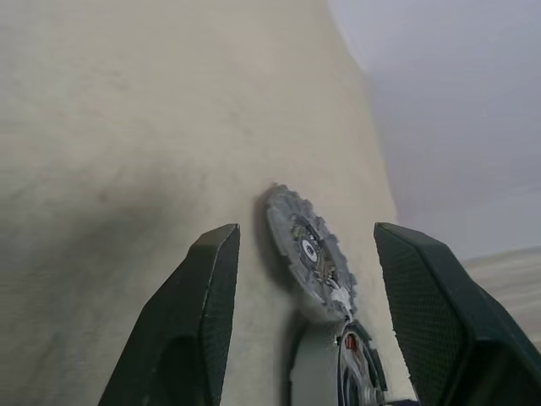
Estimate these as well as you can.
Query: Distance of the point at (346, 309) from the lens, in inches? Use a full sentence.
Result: The distance between the lens and the point at (346, 309) is 8 in.
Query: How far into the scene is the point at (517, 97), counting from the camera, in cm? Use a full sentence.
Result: In this image, the depth of the point at (517, 97) is roughly 82 cm.
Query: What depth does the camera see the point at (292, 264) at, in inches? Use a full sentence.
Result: From where the picture was taken, the point at (292, 264) is about 7 in away.
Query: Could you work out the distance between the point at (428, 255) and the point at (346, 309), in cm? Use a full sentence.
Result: The Euclidean distance from the point at (428, 255) to the point at (346, 309) measures 13 cm.
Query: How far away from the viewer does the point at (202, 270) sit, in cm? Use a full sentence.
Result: Looking through the camera, the point at (202, 270) is about 7 cm away.
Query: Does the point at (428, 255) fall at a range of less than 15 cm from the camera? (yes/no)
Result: yes
